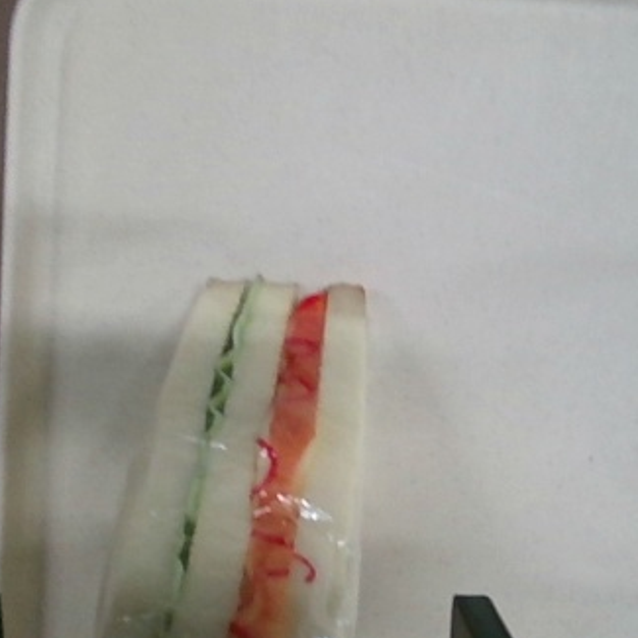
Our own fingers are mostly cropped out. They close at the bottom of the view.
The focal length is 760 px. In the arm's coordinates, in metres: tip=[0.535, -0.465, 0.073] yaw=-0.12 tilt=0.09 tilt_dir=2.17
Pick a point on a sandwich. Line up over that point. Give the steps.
Sandwich: pixel (236, 531)
Where the gripper would land: (233, 607)
Gap right in the picture ≈ -0.001 m
Gap up in the picture ≈ 0.014 m
Picture right, in the arm's axes = (cos(yaw), sin(yaw)) = (cos(-0.12), sin(-0.12)) = (0.993, -0.120)
Picture up, in the arm's axes = (-sin(yaw), cos(yaw)) = (0.120, 0.993)
Move = gap right · picture right + gap up · picture up = -0.001 · (0.993, -0.120) + 0.014 · (0.120, 0.993) = (0.001, 0.014) m
New position = tip + move = (0.535, -0.465) + (0.001, 0.014) = (0.536, -0.451) m
Length of the move = √(0.001² + 0.014²) = 0.014 m
Lined up before moving (within 0.02 m)? 0.014 < 0.02, so yes
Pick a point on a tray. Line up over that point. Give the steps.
Tray: pixel (599, 236)
Where the gripper would land: (233, 607)
Gap right in the picture ≈ 0.098 m
Gap up in the picture ≈ 0.082 m
Picture right, in the arm's axes = (cos(yaw), sin(yaw)) = (cos(-0.12), sin(-0.12)) = (0.993, -0.120)
Picture up, in the arm's axes = (-sin(yaw), cos(yaw)) = (0.120, 0.993)
Move = gap right · picture right + gap up · picture up = 0.098 · (0.993, -0.120) + 0.082 · (0.120, 0.993) = (0.107, 0.070) m
New position = tip + move = (0.535, -0.465) + (0.107, 0.070) = (0.642, -0.395) m
Length of the move = √(0.107² + 0.070²) = 0.128 m
Lined up before moving (within 0.02 m)? 0.128 ≥ 0.02, so no
